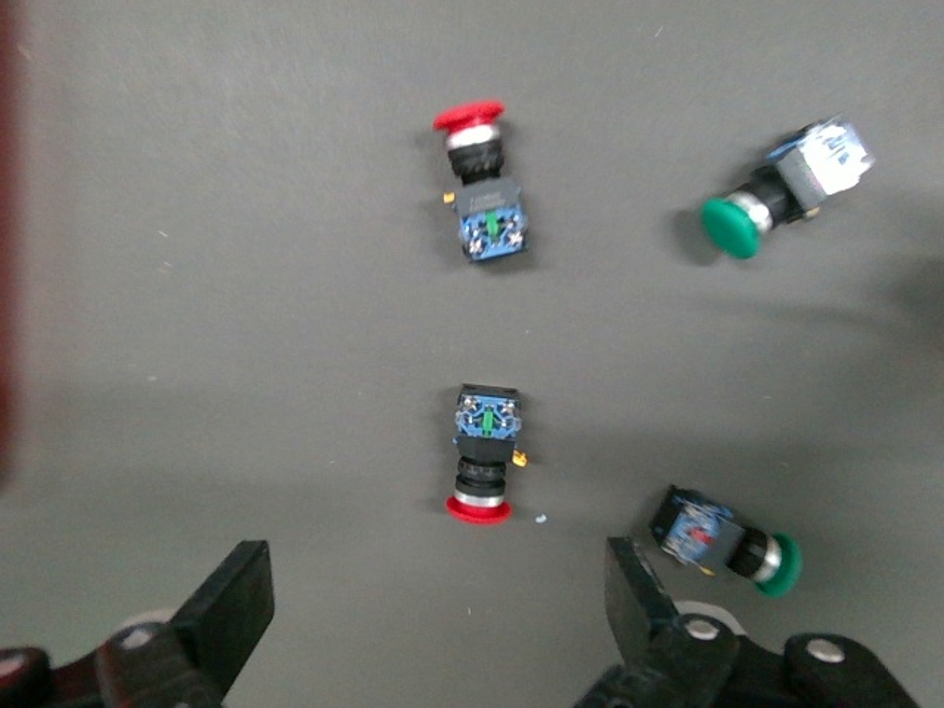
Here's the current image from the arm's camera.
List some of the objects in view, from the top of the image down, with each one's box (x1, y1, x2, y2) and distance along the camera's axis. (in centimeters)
1. green push button switch: [702, 198, 761, 260], 30.0 cm
2. green push button switch: [755, 534, 802, 597], 33.5 cm

